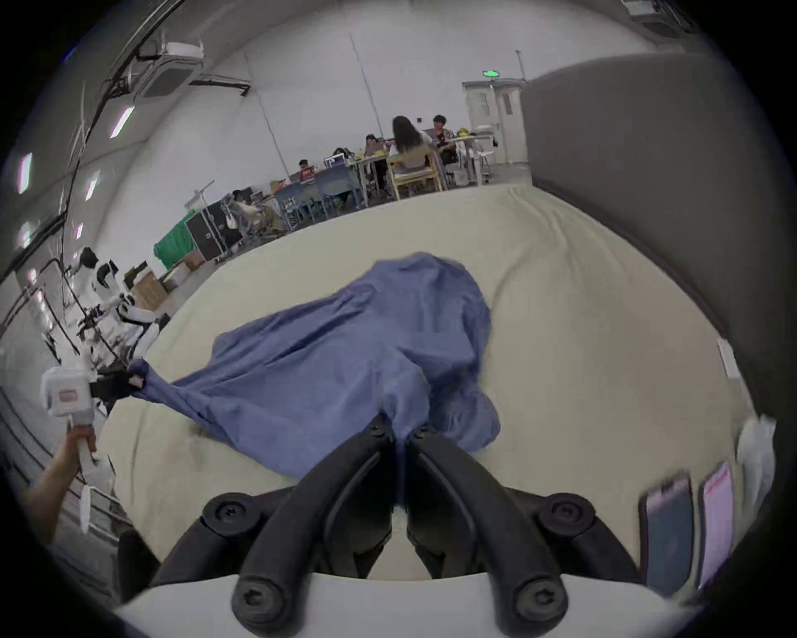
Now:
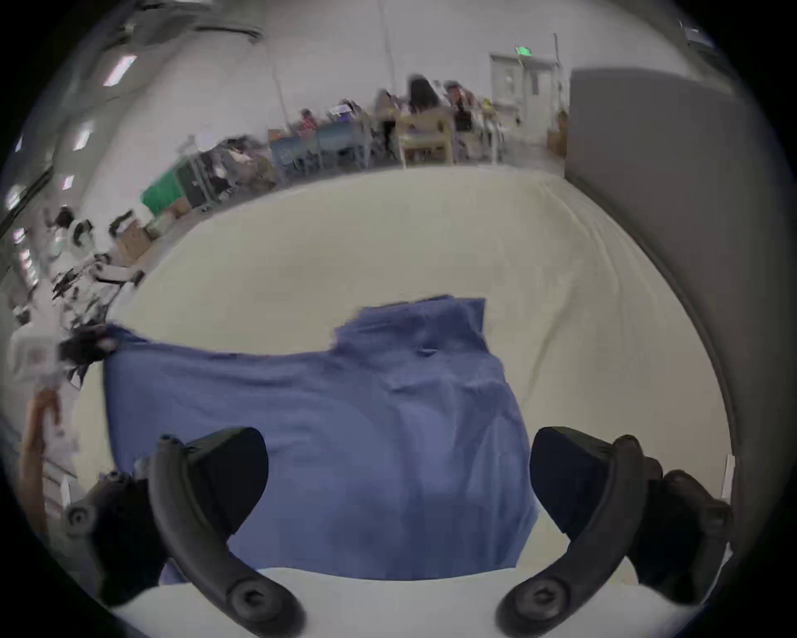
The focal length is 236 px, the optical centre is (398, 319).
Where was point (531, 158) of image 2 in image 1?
[514, 176]
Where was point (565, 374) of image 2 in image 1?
[522, 287]
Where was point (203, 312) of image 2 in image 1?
[261, 306]
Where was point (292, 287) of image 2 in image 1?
[335, 278]
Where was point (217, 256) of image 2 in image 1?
[262, 275]
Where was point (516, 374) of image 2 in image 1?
[488, 291]
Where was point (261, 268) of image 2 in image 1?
[307, 274]
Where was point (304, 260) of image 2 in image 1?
[340, 264]
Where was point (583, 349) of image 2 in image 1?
[534, 274]
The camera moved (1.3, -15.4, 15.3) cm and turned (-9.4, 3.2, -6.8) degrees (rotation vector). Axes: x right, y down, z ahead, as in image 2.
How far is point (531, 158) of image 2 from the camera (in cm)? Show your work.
In image 1: (514, 176)
Lens distortion: too large to triangulate
Estimated depth ≈ 242.2 cm
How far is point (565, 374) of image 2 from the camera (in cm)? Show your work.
In image 1: (522, 287)
Lens distortion: too large to triangulate
Estimated depth ≈ 22.1 cm
